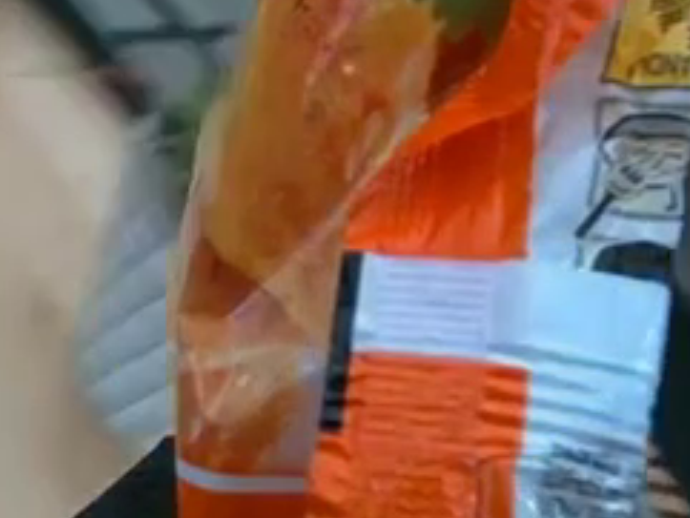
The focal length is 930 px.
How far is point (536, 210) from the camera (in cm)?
7.0
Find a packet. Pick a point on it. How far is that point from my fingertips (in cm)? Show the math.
Where the fingertips would meet: at (306, 471), depth ≈ 10.9 cm
Packet: at (450, 133), depth ≈ 7.2 cm
Forward = object depth - fingertip depth = 7.2 - 10.9 = -3.7 cm
Right of the fingertips ≈ 0.8 cm
Down from the fingertips ≈ -3.3 cm
Total distance = sqrt(forward^2 + right^2 + down^2) = sqrt((-3.7)^2 + 0.8^2 + (-3.3)^2) = 5.0 cm
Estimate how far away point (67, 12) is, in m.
0.62
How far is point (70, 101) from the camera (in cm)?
56.7
